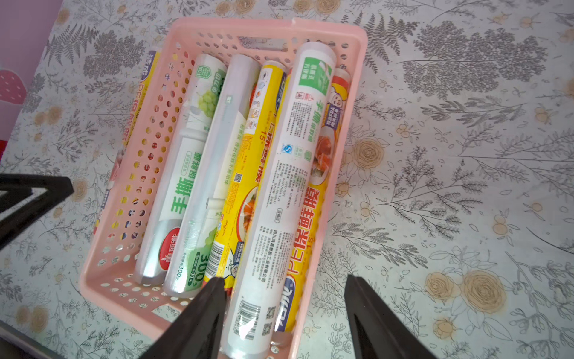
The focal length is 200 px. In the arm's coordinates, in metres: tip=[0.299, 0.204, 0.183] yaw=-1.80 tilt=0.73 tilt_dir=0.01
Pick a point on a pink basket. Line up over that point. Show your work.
Pink basket: pixel (134, 302)
Spot straight below the gripper: (309, 255)
Gap right in the image ≈ -0.194 m
Gap up in the image ≈ -0.049 m
Image right, in the arm's axes = (cos(yaw), sin(yaw)) = (cos(-1.80), sin(-1.80)) = (-0.227, -0.974)
Image up, in the arm's axes = (-sin(yaw), cos(yaw)) = (0.974, -0.227)
Move = gap right * image right + gap up * image up = -0.194 * (-0.227, -0.974) + (-0.049) * (0.974, -0.227) = (-0.004, 0.200) m
Target = tip + move = (0.299, 0.204) + (-0.004, 0.200) = (0.295, 0.404) m
Distance to move = sqrt((-0.004)^2 + 0.200^2) = 0.200 m
Lined up to begin with (within 0.02 m)? 0.200 >= 0.02, so no
